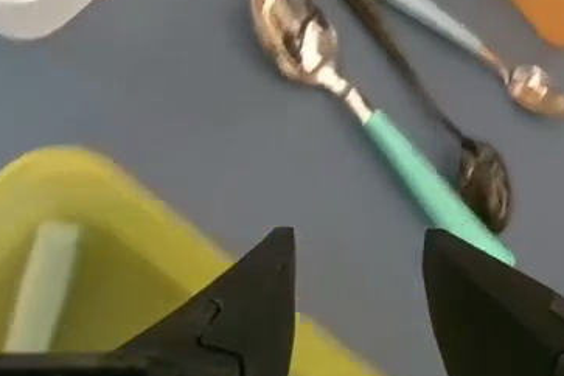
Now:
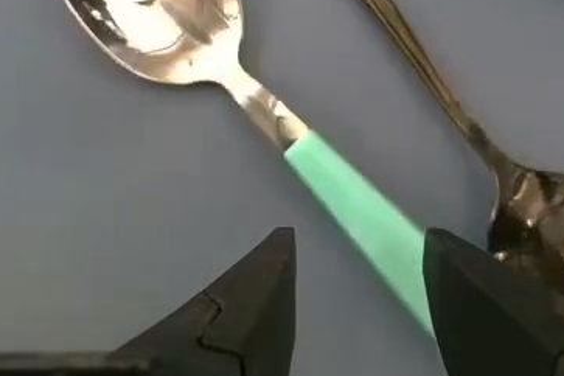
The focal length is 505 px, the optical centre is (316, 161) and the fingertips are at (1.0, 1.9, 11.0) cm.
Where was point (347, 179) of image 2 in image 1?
[396, 133]
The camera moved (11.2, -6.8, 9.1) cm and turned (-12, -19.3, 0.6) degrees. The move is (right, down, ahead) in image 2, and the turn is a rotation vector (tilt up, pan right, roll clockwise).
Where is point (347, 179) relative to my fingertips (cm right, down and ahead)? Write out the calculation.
Match in image 1: (396, 133)
Lens distortion: small
Corrected for the turn = (396, 133) rotated by (12, 19.3, -0.6) degrees = (595, 10)
Shift in x = 595 - 347 = 248 px
Pixels from centre = 595 - 316 = 279 px
Depth = (focal length · move right - pixels from centre · move ahead) / shift = (505 · 11.2 - 279 · 9.1) / 248 = (5656 - 2538.9) / 248 = 3117.1 / 248 = 12.6 cm
Right of the camera = (x - centre x) · depth / focal length = (347 - 316) · 12.6 / 505 = 0.8 cm
Down from the camera = (y - centre y) · depth / focal length = (179 - 161) · 12.6 / 505 = 0.4 cm
From the fingertips = (right, down, depth) - fingertips = (0.8, 0.4, 12.6) - (1.0, 1.9, 11.0) = (-0.2, -1.5, 1.6) cm
Between the fingers? no
